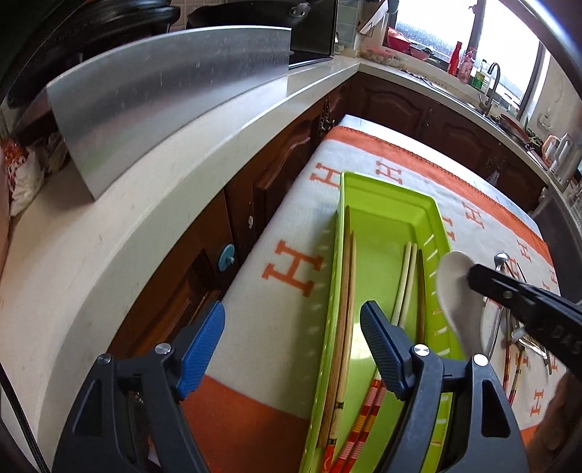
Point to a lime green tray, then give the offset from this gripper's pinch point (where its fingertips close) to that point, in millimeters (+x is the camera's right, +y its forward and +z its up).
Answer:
(388, 187), offset (108, 91, 100)

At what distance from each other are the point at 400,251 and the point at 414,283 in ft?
0.129

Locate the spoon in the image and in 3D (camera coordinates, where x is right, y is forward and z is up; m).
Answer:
(455, 291), at (0.116, 0.123, -0.031)

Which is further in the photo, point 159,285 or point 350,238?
point 350,238

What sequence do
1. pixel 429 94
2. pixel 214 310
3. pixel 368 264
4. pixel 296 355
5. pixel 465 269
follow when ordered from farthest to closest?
pixel 429 94, pixel 368 264, pixel 296 355, pixel 465 269, pixel 214 310

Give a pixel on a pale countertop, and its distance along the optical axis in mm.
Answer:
[146,204], 106 mm

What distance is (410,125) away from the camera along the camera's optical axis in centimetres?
71.0

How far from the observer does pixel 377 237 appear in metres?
0.230

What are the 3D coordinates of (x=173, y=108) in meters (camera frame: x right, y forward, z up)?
(-0.093, 0.137, 0.112)

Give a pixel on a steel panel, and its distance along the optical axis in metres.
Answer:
[164,91], 0.118 metres

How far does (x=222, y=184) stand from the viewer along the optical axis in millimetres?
165

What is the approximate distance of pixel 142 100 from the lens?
105 mm

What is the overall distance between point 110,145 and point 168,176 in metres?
0.051

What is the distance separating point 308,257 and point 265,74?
249 millimetres

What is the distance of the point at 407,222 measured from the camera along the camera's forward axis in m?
0.245

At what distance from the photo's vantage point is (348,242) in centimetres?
21.7

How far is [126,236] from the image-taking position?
9.3 centimetres

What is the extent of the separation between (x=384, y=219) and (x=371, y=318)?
0.574 ft

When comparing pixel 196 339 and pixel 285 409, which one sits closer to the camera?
pixel 196 339

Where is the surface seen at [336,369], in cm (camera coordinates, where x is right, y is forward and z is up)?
(3.5, 14.7, -9.1)

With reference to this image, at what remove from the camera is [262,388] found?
0.464 feet
